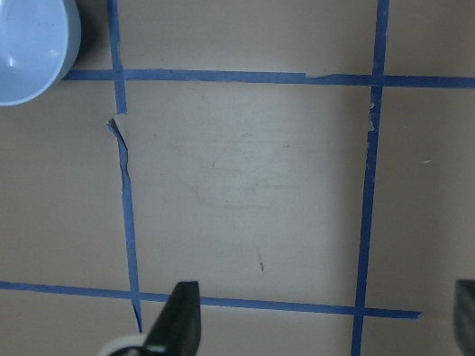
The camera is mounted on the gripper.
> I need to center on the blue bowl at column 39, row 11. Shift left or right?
left
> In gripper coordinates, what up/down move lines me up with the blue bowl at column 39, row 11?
up 14.9 cm
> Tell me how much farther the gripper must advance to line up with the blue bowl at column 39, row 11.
around 23.1 cm
